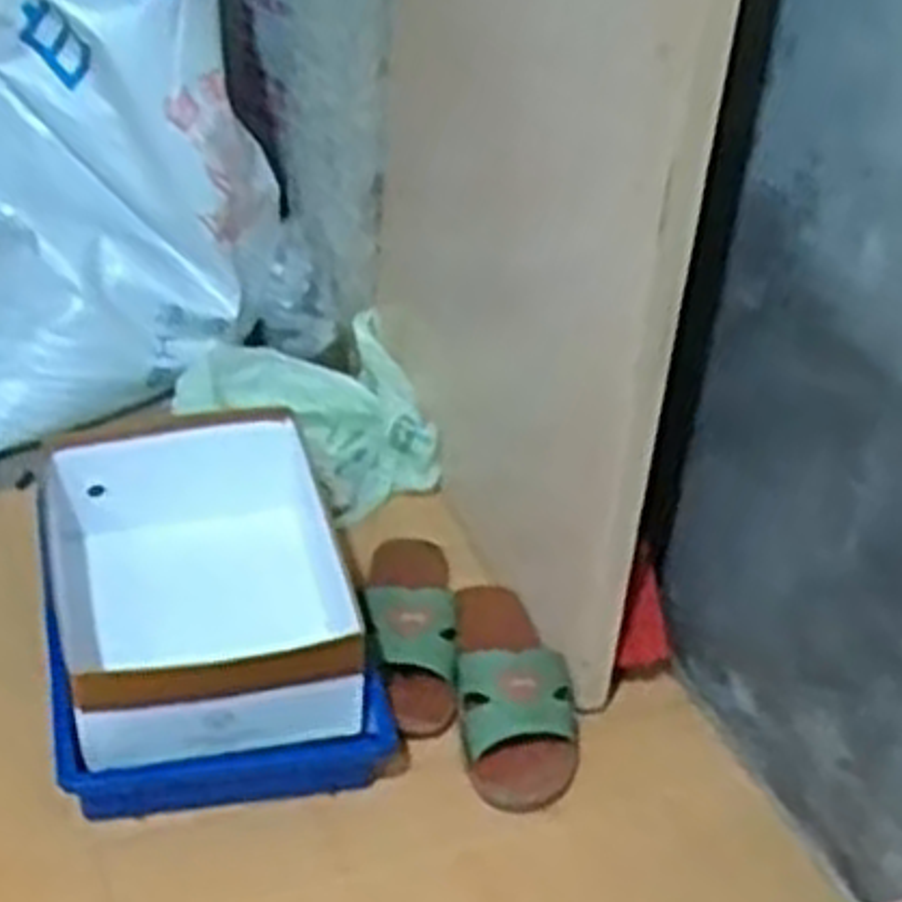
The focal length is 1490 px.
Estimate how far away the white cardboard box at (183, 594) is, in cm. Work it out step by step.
Edges: (171, 424), (233, 754)
True size ≈ 26.5 cm
Size in pixels = √((233 − 171)² + (754 − 424)²) = 336 px
Depth = focal length × true size / size in pixels = 1490 × 26.5 / 336 = 117.5 cm
